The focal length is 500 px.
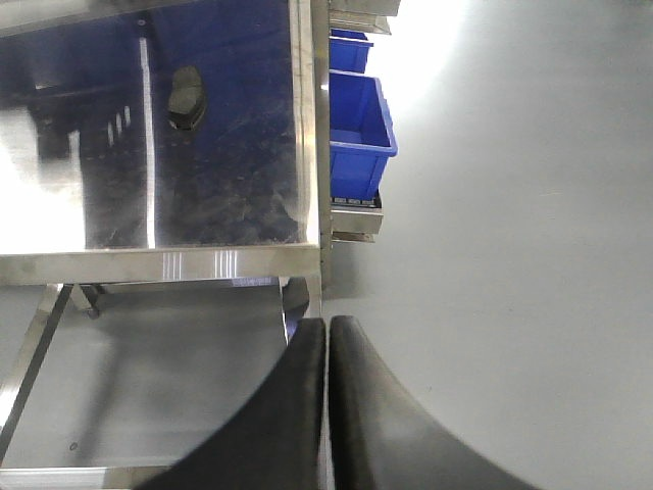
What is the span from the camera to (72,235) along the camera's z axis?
436mm

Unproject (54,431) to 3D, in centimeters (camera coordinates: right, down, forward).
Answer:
(-61.6, 46.2, 115.7)

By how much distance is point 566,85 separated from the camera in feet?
6.953

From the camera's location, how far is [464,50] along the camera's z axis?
230.8cm

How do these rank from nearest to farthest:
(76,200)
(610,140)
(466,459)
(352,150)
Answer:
1. (466,459)
2. (76,200)
3. (352,150)
4. (610,140)

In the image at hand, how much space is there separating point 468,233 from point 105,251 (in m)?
1.267

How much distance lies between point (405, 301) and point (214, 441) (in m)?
1.325

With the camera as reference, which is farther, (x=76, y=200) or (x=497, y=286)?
(x=497, y=286)

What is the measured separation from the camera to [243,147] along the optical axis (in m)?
0.520

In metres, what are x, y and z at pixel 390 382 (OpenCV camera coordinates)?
(0.011, 0.026, 0.086)

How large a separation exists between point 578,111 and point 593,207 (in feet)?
1.822

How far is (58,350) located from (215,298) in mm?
405

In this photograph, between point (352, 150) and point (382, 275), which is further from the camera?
point (382, 275)

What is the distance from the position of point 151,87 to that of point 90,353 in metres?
0.930

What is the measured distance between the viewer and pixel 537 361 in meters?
1.243

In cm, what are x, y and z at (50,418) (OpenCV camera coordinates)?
(-63.6, 43.9, 117.8)

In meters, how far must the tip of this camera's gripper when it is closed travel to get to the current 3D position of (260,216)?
0.338

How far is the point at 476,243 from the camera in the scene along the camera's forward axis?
150.6 cm

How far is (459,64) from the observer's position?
7.288 ft

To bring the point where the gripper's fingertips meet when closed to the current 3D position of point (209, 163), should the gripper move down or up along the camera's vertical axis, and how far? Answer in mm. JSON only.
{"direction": "up", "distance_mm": 95}

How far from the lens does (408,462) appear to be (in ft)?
0.208

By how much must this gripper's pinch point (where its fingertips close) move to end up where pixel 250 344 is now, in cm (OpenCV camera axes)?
(-19.4, 27.1, 118.8)

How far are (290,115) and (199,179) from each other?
0.135 metres

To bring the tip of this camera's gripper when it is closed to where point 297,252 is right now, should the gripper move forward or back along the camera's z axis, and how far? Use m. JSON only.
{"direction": "forward", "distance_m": 0.311}

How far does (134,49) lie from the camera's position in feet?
2.187

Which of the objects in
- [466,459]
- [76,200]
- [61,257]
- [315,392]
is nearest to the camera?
[466,459]

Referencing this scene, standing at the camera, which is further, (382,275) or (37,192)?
(382,275)
